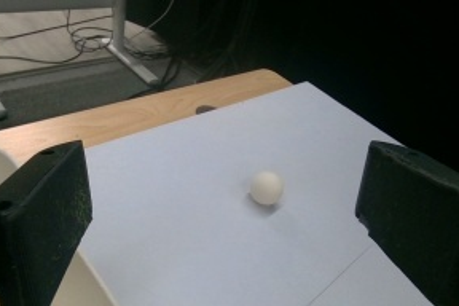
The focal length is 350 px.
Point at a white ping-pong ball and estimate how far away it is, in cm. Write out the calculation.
Position in the image: (266, 187)
Edges: (266, 171), (266, 204)
Span in pixels = 204 - 171 = 33 px
Physical span ~ 3.9 cm
Depth = focal length * physical span / span in pixels = 350 * 3.9 / 33 = 41.4 cm
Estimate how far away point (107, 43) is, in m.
2.120
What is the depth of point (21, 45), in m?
1.932
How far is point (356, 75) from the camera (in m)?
1.329
